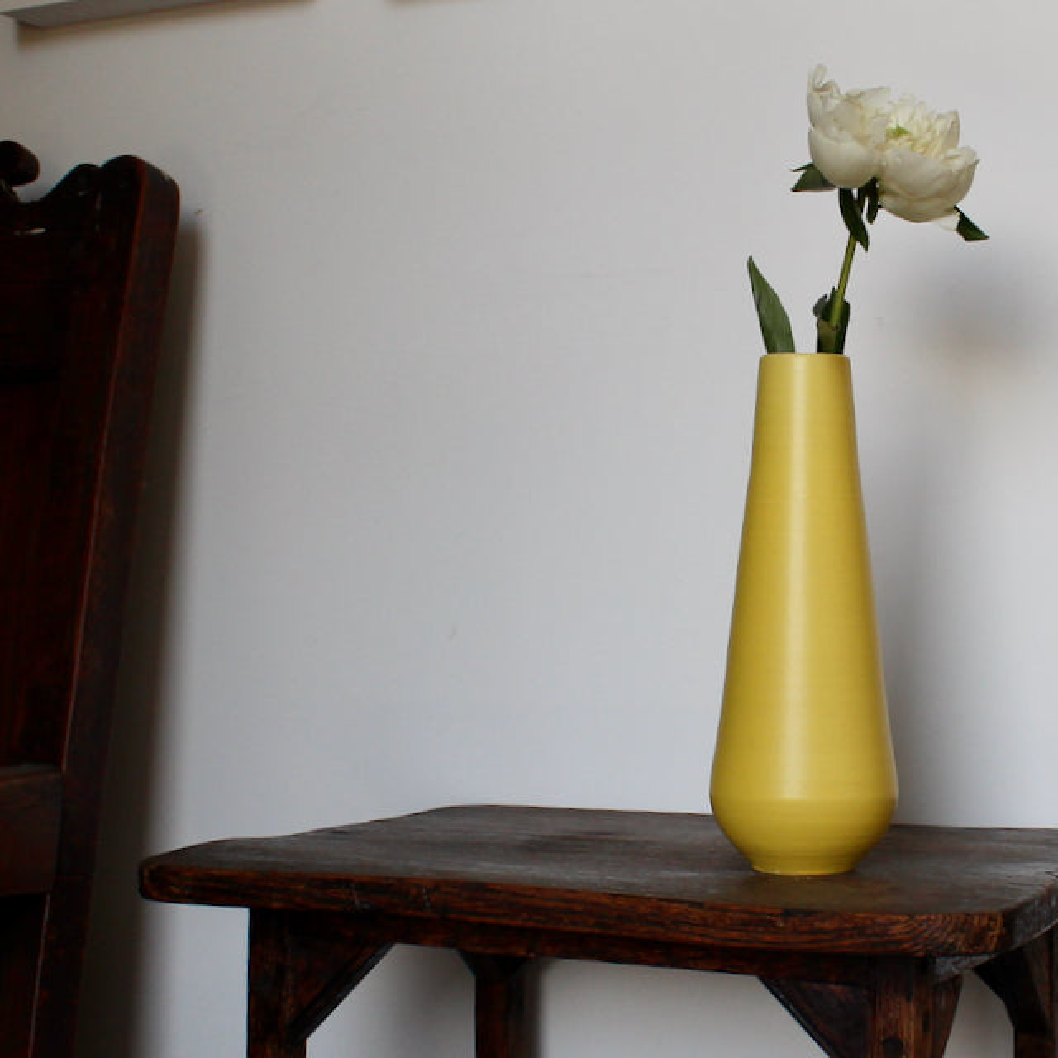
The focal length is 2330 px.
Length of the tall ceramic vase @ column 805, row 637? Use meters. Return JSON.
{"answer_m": 0.34}
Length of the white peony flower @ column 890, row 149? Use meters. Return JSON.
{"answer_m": 0.12}
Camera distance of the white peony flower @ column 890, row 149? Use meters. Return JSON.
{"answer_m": 1.51}
